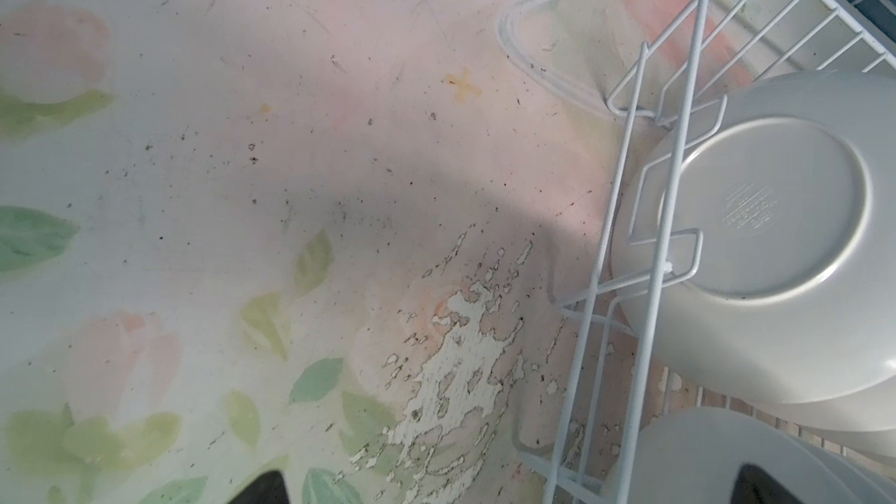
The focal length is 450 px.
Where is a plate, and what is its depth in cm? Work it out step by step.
Location: (838, 197)
Edge pixels: (808, 402), (862, 73)
Size in the image = √((862 − 808)² + (402 − 73)²) = 333 px
Actual size ≈ 16.1 cm
Distance from the camera = focal length × actual size / size in the image = 450 × 16.1 / 333 = 21.8 cm
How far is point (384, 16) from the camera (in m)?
0.271
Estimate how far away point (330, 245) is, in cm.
23.4
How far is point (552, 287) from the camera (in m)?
0.286
